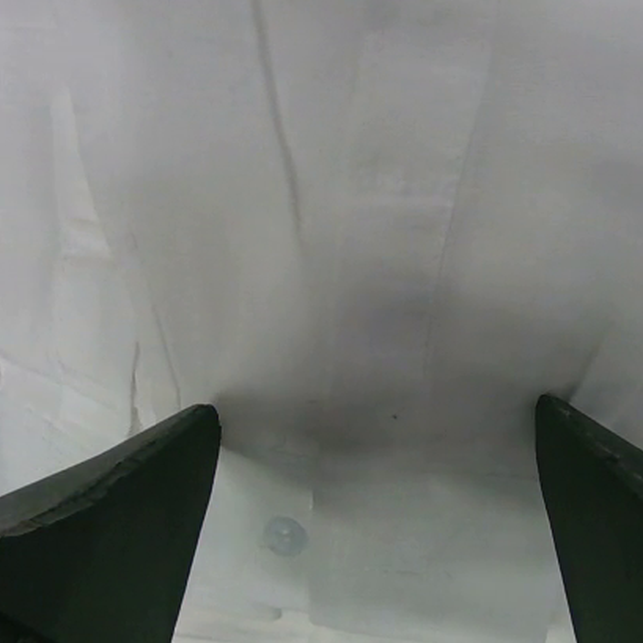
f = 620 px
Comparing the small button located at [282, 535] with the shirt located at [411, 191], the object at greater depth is the small button.
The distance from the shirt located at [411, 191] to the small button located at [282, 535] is 106mm.
